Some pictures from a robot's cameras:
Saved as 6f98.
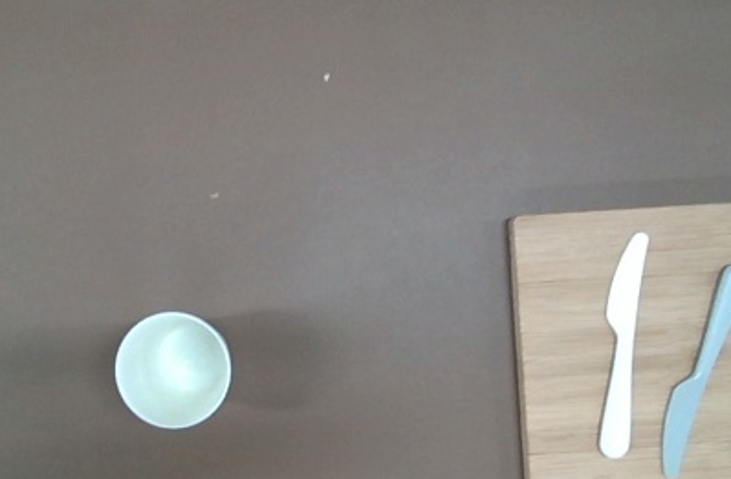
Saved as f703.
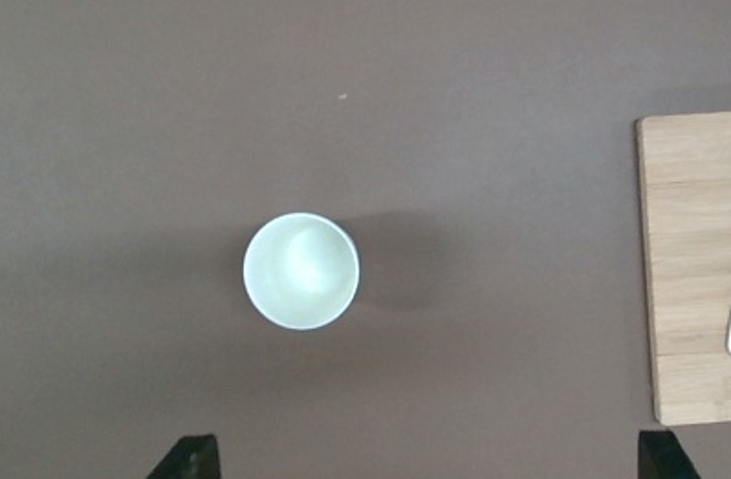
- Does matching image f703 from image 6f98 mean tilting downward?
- yes
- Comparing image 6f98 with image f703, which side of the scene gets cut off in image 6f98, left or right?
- left
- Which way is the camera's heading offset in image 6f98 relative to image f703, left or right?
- right
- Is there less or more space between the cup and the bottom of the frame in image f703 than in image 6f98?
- more
